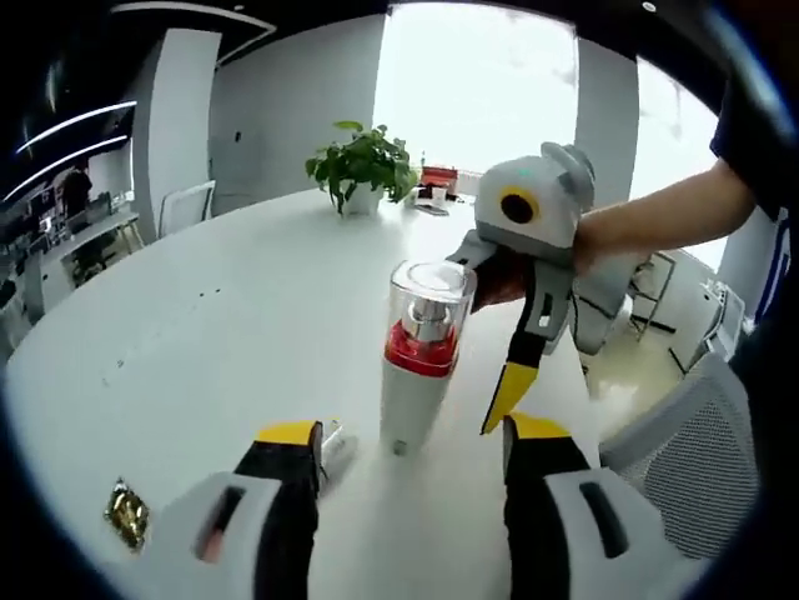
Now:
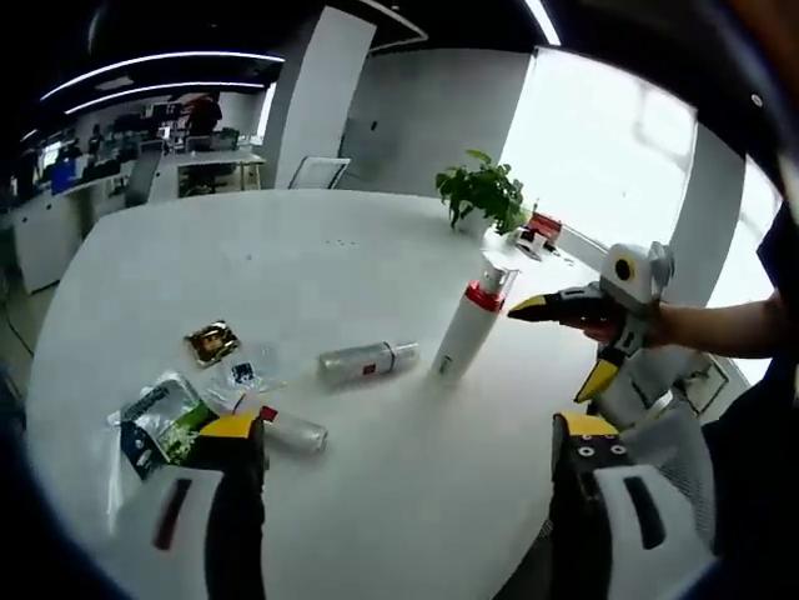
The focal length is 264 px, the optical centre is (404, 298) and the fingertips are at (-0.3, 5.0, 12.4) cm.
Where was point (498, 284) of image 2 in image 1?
[438, 325]
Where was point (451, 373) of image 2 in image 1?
[410, 451]
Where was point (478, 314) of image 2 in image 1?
[422, 384]
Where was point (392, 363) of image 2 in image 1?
[324, 471]
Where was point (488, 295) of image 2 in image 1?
[428, 346]
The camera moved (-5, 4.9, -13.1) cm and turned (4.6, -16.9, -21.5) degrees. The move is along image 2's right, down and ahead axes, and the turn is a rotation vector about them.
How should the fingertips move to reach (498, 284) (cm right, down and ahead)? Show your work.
Match in image 1: (438, 325)
Lens distortion: small
Without the rotation = (438, 325) rotated by (-4.6, 16.9, 21.5) degrees = (504, 376)
Disparity in y = 376 - 284 = 92 px
Pixels from centre = 376 - 298 = 78 px
Depth = (focal length * move down - pixels from centre * move ahead) / disparity = (264 * 4.9 - 78 * (-13.1)) / 92 = (1293.6 - (-1021.8)) / 92 = 2315.4 / 92 = 25.2 cm
Right of the camera ≈ 9.4 cm
Down from the camera ≈ -1.4 cm
From the fingertips = (right, down, depth) - fingertips = (9.4, -1.4, 25.2) - (-0.3, 5.0, 12.4) = (9.7, -6.4, 12.8) cm
Between the fingers? no
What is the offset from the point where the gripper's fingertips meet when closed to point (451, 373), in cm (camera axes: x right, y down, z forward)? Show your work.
Match in image 1: (410, 451)
Lens distortion: too large to triangulate
Depth ≈ 29.9 cm
Right of the camera ≈ 5.6 cm
Down from the camera ≈ 8.8 cm
From the fingertips = (right, down, depth) - fingertips = (5.6, 8.8, 29.9) - (-0.3, 5.0, 12.4) = (5.9, 3.8, 17.5) cm
Between the fingers? no
